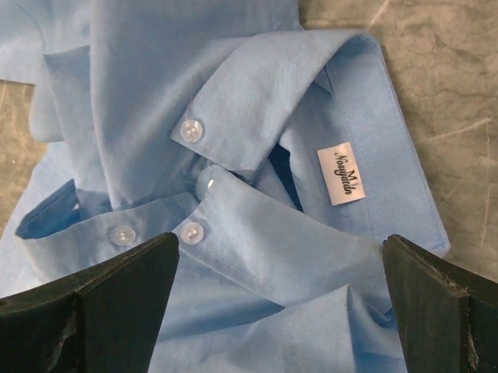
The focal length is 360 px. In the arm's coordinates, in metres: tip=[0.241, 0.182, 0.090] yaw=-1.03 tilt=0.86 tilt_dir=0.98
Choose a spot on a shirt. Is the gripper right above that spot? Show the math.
Shirt: at (196, 95)
Where the gripper would land: (299, 232)
Offset right in the image ≈ -0.060 m
Offset up in the image ≈ 0.067 m
Image right, in the arm's axes = (cos(yaw), sin(yaw)) = (cos(-1.03), sin(-1.03)) = (0.515, -0.857)
Image up, in the arm's axes = (-sin(yaw), cos(yaw)) = (0.857, 0.515)
Move = offset right × image right + offset up × image up = -0.060 × (0.515, -0.857) + 0.067 × (0.857, 0.515) = (0.027, 0.086) m
New position = tip + move = (0.241, 0.182) + (0.027, 0.086) = (0.268, 0.268) m
Length of the move = √(0.027² + 0.086²) = 0.090 m
Lined up (within 0.02 m)? 0.090 ≥ 0.02, so no
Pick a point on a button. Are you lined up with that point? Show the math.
Button: at (191, 127)
Where the gripper would land: (299, 232)
Offset right in the image ≈ -0.061 m
Offset up in the image ≈ 0.050 m
Image right, in the arm's axes = (cos(yaw), sin(yaw)) = (cos(-1.03), sin(-1.03)) = (0.515, -0.857)
Image up, in the arm's axes = (-sin(yaw), cos(yaw)) = (0.857, 0.515)
Move = offset right × image right + offset up × image up = -0.061 × (0.515, -0.857) + 0.050 × (0.857, 0.515) = (0.011, 0.078) m
New position = tip + move = (0.241, 0.182) + (0.011, 0.078) = (0.252, 0.260) m
Length of the move = √(0.011² + 0.078²) = 0.079 m
Lined up (within 0.02 m)? 0.079 ≥ 0.02, so no
